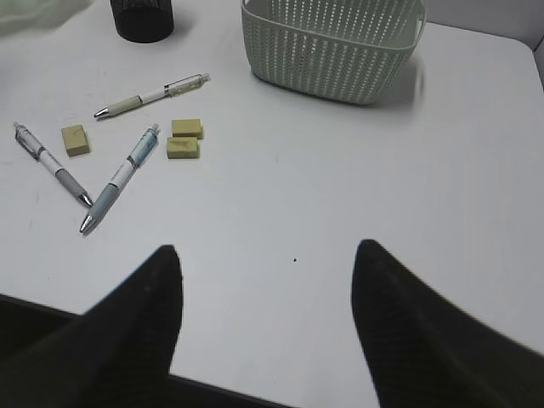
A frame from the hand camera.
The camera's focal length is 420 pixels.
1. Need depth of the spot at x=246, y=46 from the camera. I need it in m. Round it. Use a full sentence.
The spot at x=246, y=46 is at a depth of 0.50 metres.
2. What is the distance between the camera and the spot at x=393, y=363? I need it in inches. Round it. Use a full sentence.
The depth of the spot at x=393, y=363 is 4 inches.
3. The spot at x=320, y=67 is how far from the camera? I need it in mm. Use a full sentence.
The depth of the spot at x=320, y=67 is 470 millimetres.
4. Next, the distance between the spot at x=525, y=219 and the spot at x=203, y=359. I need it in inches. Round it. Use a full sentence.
The spot at x=525, y=219 and the spot at x=203, y=359 sit about 13 inches from each other.
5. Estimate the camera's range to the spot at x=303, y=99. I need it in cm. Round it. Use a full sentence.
The estimated depth of the spot at x=303, y=99 from the camera is 51 centimetres.
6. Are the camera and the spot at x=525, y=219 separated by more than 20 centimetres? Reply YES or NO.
YES
